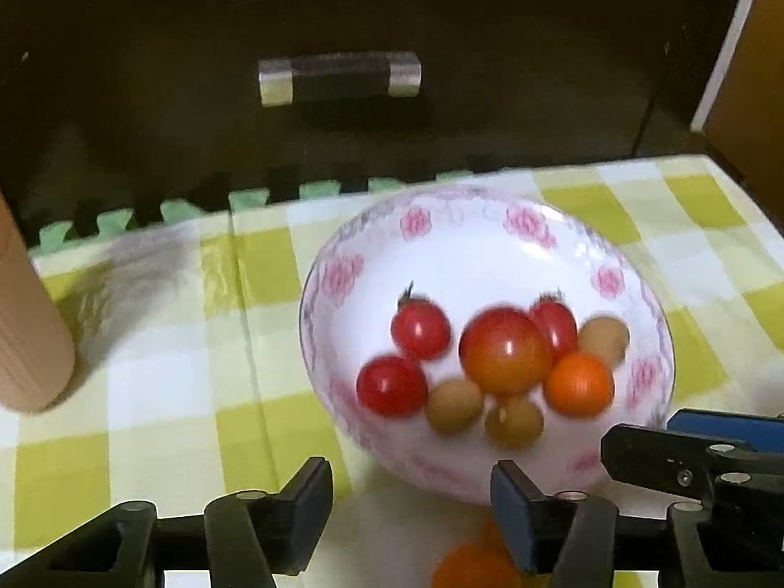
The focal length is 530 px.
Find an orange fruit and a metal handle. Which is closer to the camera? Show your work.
Orange fruit: at (578, 383), depth: about 22.5 cm
Metal handle: at (338, 77), depth: about 25.7 cm
Depths: 22.5 < 25.7
Closer: orange fruit
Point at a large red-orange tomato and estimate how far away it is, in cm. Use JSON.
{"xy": [502, 350], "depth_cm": 22.4}
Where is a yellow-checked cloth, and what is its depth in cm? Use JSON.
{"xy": [146, 366], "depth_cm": 24.4}
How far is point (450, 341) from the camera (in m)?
0.262
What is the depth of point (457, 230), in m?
0.294
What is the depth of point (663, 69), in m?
0.304
